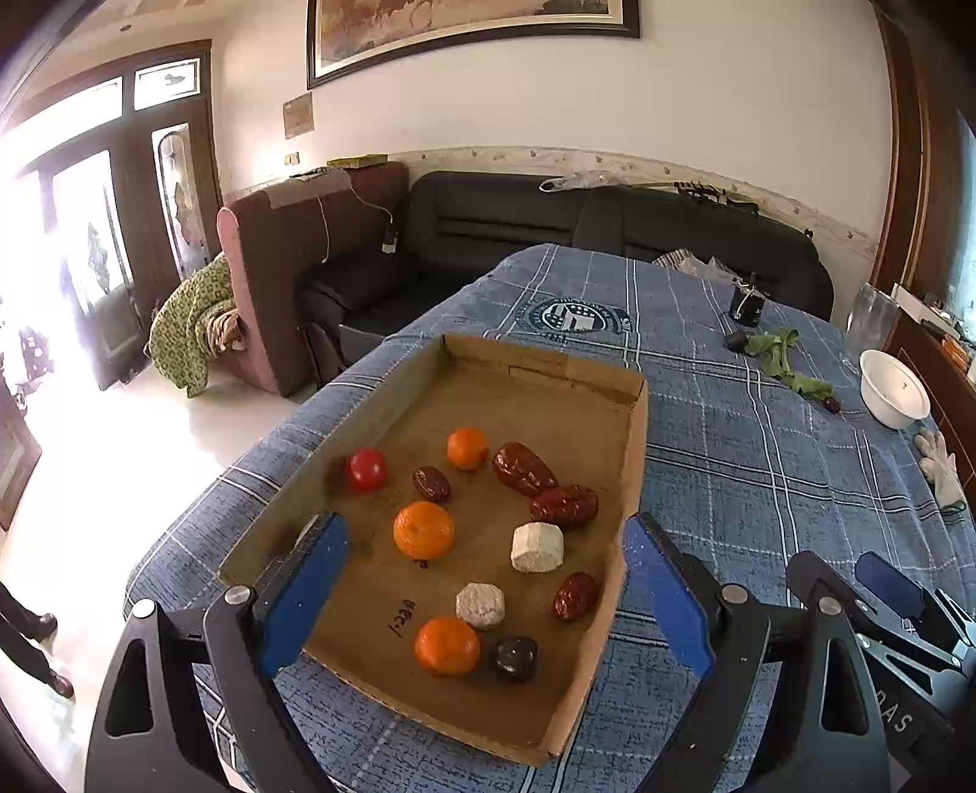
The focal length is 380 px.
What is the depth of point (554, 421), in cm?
31.3
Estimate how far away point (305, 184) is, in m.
1.158
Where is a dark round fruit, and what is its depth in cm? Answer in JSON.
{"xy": [516, 658], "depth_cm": 15.3}
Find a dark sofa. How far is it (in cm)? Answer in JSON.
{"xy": [549, 225], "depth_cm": 129.5}
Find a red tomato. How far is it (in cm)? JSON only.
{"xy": [367, 468], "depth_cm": 24.4}
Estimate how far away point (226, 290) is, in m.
1.485
